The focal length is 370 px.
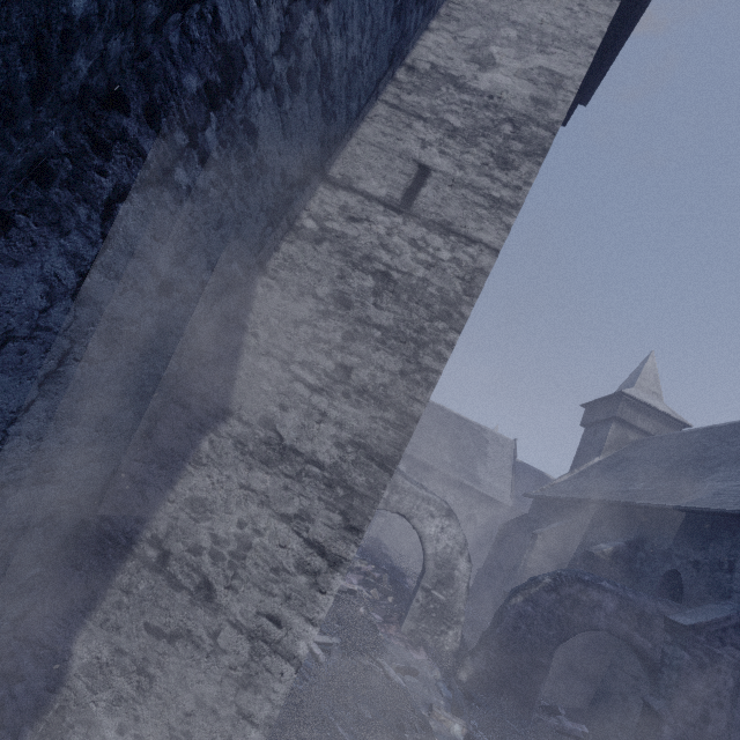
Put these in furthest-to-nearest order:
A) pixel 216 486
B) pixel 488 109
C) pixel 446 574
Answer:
pixel 446 574
pixel 488 109
pixel 216 486

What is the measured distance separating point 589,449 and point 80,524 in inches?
1047

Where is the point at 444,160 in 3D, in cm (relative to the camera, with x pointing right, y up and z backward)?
(102, 287, -506)

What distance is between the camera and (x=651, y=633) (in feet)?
31.0

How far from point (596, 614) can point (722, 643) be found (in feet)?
8.02

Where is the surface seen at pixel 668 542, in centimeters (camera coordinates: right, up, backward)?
(937, -542, -1159)

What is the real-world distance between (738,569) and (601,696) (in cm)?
572

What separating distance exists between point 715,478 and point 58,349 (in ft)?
56.2

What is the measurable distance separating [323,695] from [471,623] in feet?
45.5

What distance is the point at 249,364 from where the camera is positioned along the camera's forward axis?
4188 millimetres

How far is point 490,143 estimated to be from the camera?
5152 mm

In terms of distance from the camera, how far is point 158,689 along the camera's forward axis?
3.30 meters

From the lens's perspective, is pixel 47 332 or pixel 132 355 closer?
pixel 47 332

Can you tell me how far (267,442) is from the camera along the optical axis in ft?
12.9

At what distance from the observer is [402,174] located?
498cm

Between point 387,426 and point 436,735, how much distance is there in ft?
20.7

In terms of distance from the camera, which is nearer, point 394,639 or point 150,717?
point 150,717

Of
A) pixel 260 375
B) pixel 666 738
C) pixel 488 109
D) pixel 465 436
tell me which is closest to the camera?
pixel 260 375

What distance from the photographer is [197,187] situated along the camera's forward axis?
3047mm

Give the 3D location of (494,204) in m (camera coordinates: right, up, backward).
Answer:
(1.63, 2.18, -4.86)

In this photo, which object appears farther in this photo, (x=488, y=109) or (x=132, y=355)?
(x=488, y=109)

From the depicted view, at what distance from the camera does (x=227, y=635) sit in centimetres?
343

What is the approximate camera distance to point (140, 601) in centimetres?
350
